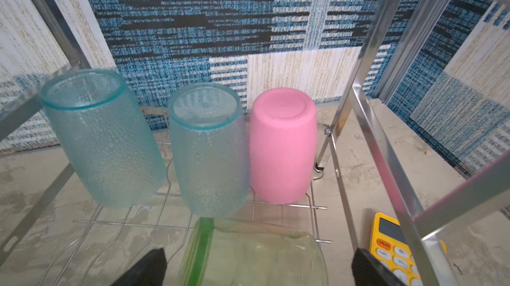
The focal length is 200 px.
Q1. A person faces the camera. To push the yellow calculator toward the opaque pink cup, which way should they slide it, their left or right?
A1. right

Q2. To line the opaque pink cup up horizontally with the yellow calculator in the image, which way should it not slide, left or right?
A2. left

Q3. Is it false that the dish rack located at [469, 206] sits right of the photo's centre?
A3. no

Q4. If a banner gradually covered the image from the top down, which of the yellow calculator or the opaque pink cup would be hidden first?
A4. the opaque pink cup

